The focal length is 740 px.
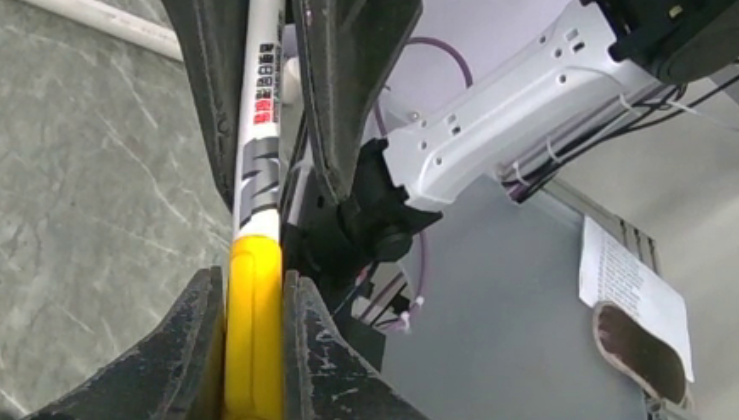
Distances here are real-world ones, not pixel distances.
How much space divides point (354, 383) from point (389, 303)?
0.633 m

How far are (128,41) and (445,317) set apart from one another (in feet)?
1.396

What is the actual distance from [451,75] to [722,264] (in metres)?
0.633

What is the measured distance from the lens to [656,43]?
1.539ft

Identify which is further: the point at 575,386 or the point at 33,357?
the point at 575,386

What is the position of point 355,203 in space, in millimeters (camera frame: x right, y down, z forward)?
(-13, -6, 614)

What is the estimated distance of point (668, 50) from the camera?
46.6cm

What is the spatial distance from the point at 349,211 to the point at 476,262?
276 mm

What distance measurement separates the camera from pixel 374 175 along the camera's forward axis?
23.71 inches

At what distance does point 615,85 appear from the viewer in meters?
0.500

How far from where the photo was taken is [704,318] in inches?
51.94

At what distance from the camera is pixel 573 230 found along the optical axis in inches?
40.18

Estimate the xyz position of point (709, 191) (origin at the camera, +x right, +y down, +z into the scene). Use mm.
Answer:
(515, -29, 1177)

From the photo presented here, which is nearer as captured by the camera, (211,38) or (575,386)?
(211,38)

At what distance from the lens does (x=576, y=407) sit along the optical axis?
831 mm

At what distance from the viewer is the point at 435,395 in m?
0.712

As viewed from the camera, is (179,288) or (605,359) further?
(605,359)

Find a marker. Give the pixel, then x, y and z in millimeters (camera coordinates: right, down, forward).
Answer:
[259, 114], at (-26, -22, 168)
